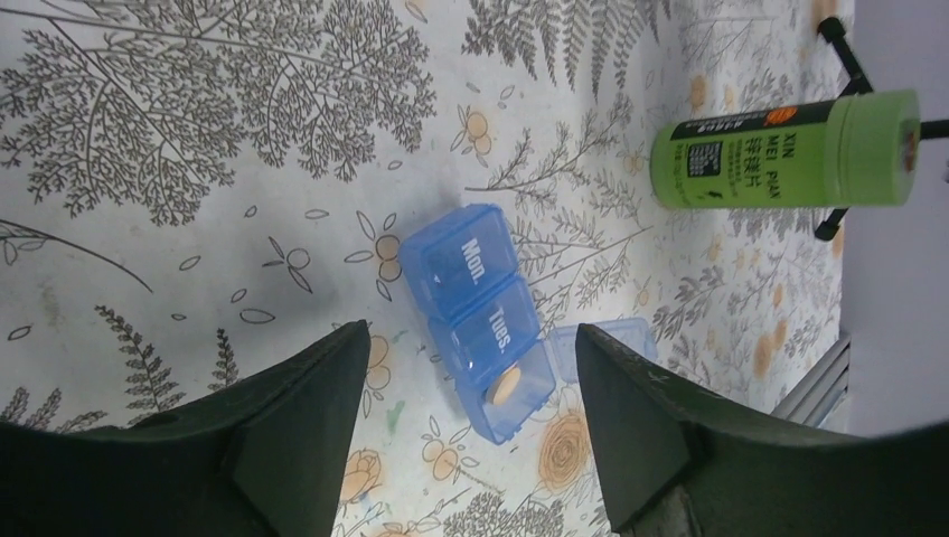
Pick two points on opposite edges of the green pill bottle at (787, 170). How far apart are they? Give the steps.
True size: about 4.7 cm
Opposite edges: (781, 107), (791, 206)
Apparent size = sqrt((791 - 781)^2 + (206 - 107)^2) = 100 px
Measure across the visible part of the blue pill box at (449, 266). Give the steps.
True size: about 4.0 cm
Opposite edges: (411, 290), (508, 231)
Apparent size = sqrt((508 - 411)^2 + (290 - 231)^2) = 114 px
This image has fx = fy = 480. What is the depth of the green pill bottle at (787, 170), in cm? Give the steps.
Depth = focal length * true size / apparent size = 480 * 4.7 / 100 = 22.6 cm
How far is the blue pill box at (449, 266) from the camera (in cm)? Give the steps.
Depth = focal length * true size / apparent size = 480 * 4.0 / 114 = 16.8 cm
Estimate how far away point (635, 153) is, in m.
0.26
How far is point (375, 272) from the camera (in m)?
0.17
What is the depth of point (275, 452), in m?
0.08
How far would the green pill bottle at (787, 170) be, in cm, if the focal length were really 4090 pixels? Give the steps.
Depth = focal length * true size / apparent size = 4090 * 4.7 / 100 = 192.2 cm
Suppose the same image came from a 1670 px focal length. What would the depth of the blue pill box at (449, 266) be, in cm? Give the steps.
Depth = focal length * true size / apparent size = 1670 * 4.0 / 114 = 58.6 cm
